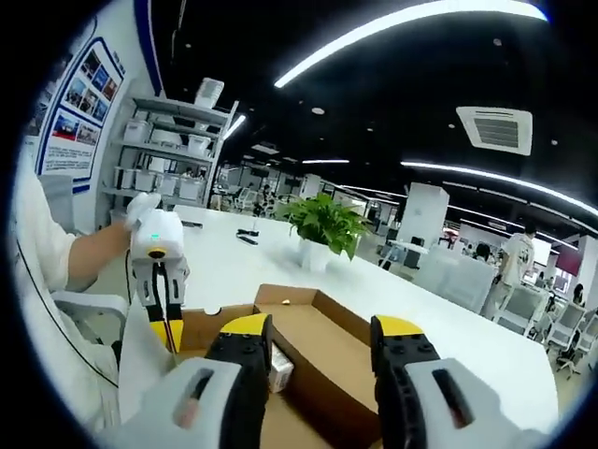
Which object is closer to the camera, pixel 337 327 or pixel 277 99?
pixel 337 327

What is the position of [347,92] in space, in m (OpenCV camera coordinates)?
(0.453, -1.933, 2.283)

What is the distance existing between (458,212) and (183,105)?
675.1 centimetres

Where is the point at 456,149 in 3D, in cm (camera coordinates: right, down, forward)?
(237.0, -132.8, 247.7)

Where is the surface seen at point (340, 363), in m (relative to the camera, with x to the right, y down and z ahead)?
(0.036, 0.191, 0.229)

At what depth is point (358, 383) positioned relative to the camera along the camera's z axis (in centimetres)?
19.0

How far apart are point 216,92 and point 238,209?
3.789 m

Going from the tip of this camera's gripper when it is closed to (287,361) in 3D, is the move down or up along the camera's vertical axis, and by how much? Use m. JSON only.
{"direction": "down", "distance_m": 0.126}

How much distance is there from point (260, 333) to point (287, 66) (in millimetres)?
2866

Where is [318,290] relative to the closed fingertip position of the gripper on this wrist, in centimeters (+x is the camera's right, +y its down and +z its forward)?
(-0.5, 8.3, 29.6)

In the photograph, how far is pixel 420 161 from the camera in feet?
11.853

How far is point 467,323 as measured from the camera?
21.80 inches

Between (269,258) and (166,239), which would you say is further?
(269,258)

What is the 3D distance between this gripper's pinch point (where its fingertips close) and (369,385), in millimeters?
175

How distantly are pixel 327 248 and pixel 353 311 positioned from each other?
0.304 m

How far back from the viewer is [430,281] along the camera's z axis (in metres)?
0.957

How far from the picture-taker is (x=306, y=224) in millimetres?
784

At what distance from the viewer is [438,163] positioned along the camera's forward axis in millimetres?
3288

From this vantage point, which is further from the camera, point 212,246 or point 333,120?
point 333,120

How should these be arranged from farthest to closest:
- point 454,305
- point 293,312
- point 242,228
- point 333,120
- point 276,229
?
point 333,120
point 276,229
point 242,228
point 454,305
point 293,312

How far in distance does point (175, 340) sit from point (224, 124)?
8.404 ft

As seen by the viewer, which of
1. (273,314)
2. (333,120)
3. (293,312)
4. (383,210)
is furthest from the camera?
(383,210)

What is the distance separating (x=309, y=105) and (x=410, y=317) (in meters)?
3.422

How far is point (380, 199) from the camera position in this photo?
5533 mm

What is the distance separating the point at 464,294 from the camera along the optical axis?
2.534 feet

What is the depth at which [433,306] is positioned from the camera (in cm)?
69.7

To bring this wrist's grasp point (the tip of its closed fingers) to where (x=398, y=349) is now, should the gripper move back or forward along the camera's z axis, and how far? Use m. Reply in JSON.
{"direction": "back", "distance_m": 0.060}
